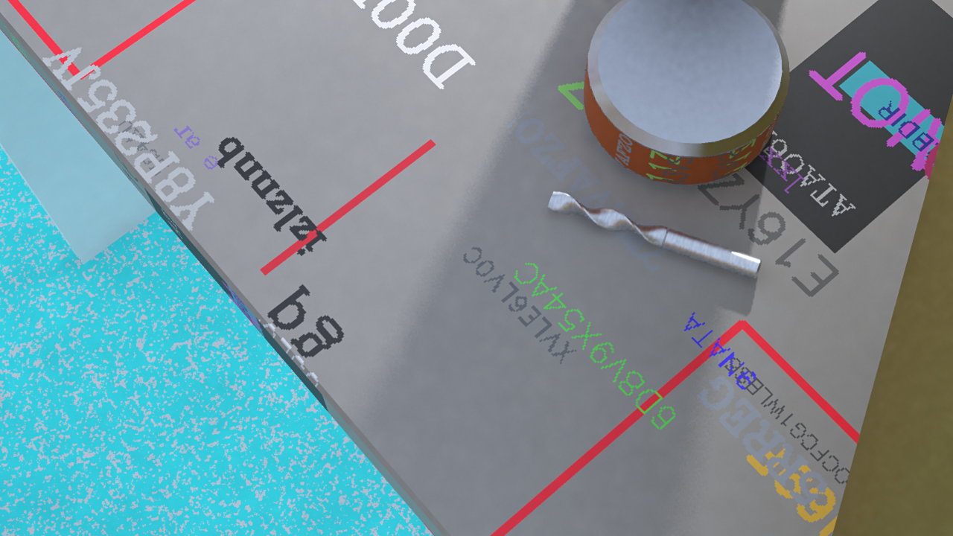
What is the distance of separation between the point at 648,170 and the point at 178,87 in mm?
212

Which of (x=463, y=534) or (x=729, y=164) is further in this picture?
(x=729, y=164)

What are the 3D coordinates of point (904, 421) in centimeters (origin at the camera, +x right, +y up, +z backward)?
(14.6, -5.2, -48.0)

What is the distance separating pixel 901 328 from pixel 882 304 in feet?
0.12

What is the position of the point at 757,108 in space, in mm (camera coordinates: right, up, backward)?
(116, 66, -581)

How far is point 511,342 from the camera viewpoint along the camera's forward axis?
1.903 feet

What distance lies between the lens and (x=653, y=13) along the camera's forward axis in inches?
23.59

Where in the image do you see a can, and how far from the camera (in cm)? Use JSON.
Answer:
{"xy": [685, 87], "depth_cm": 58.5}

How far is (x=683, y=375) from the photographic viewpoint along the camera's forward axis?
22.60 inches

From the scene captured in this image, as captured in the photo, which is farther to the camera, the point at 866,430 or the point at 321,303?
the point at 321,303

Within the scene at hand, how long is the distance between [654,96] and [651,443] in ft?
0.47

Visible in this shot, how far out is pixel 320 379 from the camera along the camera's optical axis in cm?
57.5

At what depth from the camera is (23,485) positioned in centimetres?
135.5

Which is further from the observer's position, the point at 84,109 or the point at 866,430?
the point at 84,109

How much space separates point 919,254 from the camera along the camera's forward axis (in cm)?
56.8

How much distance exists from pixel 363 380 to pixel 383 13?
6.89 inches

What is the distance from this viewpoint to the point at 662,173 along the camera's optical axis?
1.951 ft

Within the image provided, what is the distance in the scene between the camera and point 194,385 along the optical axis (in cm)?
139.3
